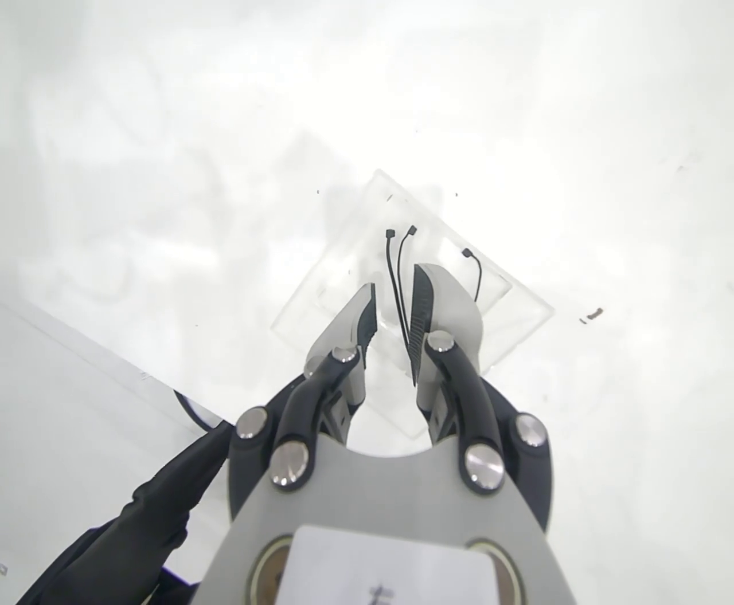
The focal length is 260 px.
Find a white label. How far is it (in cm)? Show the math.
Location: (332, 566)
Edges: (286, 565), (493, 565)
Apparent size = 493 − 286 = 207 px
True size ≈ 3.6 cm
Distance from the camera = focal length × true size / apparent size = 260 × 3.6 / 207 = 4.5 cm
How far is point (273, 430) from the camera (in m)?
0.07
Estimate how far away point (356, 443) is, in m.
0.18
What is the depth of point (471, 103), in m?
0.12
